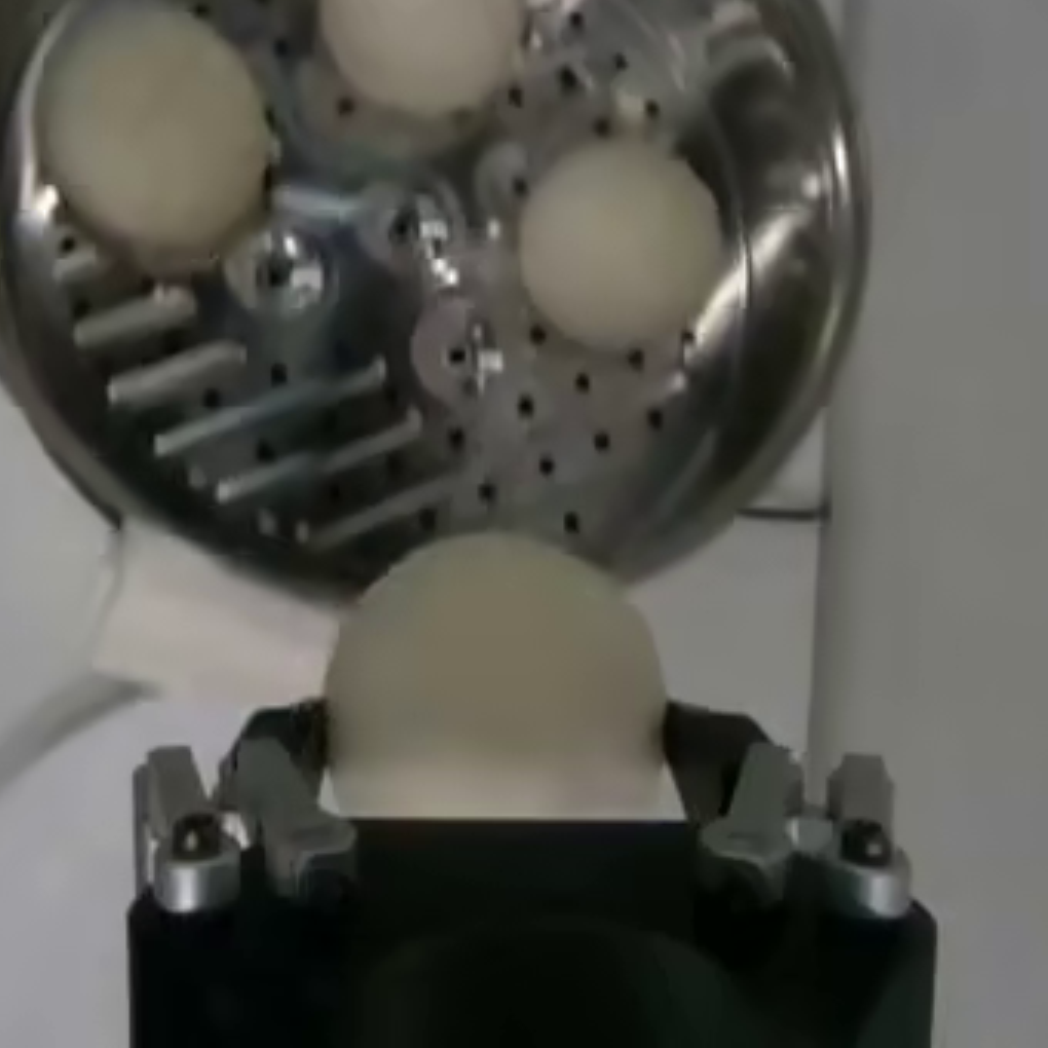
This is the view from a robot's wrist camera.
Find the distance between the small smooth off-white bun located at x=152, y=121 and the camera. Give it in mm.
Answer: About 325 mm
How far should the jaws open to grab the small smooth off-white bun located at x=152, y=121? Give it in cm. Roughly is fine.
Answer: About 7 cm
